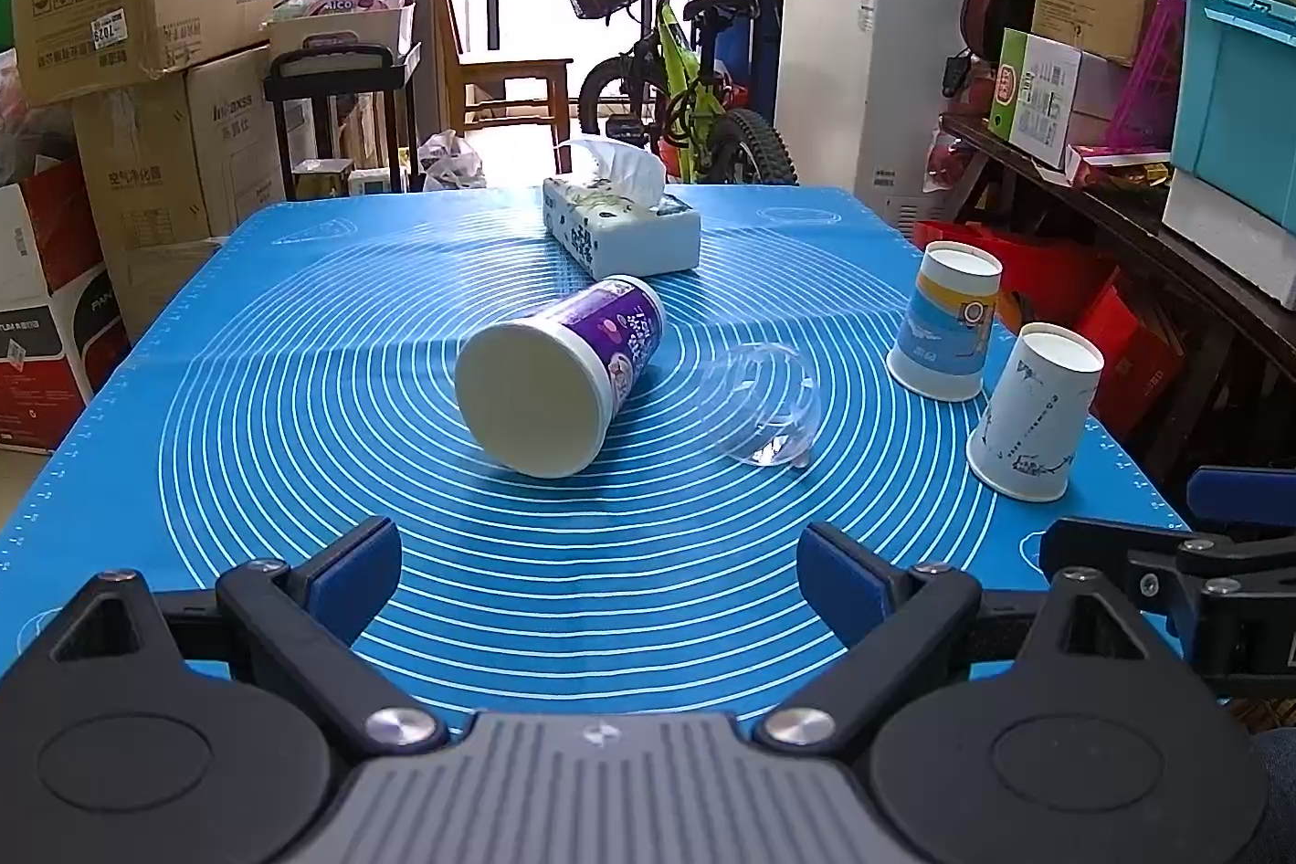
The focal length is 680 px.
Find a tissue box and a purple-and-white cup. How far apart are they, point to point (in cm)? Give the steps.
Tissue box: at (604, 231), depth ≈ 49.6 cm
Purple-and-white cup: at (543, 384), depth ≈ 31.1 cm
Offset in the image plane ≈ 11.0 cm
Depth offset = 49.6 - 31.1 = 18.5 cm
Straight-line distance = √(offset in the image plane² + depth offset²) = √(11.0² + 18.5²) = 21.5 cm
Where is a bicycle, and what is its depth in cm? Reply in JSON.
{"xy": [705, 128], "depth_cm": 111.8}
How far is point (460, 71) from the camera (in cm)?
193.9
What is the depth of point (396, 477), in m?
0.33
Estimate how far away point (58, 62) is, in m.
0.61
